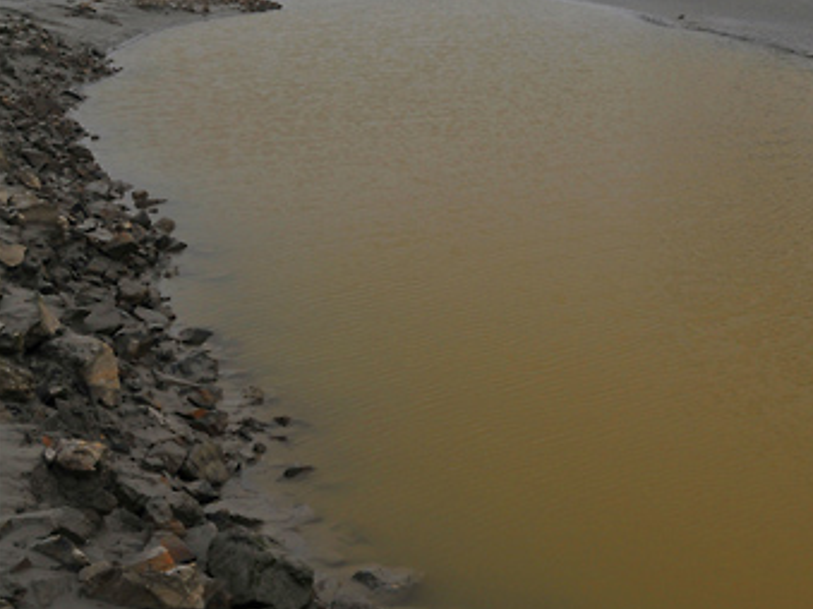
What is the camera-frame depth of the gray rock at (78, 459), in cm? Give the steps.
Edge pixels: (44, 450), (103, 461)
Actual span parallel to the image plane ≈ 28.7 cm
Span in the image = √((103 - 44)² + (461 - 450)²) = 60 px
Focal length ≈ 1030 px
Distance = focal length · actual span / span in the image = 1030 · 28.7 / 60 = 492.7 cm
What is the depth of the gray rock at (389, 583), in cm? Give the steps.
Edge pixels: (352, 576), (418, 586)
Actual span parallel to the image plane ≈ 33.0 cm
Span in the image = √((418 - 352)² + (586 - 576)²) = 67 px
Distance = focal length · actual span / span in the image = 1030 · 33.0 / 67 = 507.3 cm
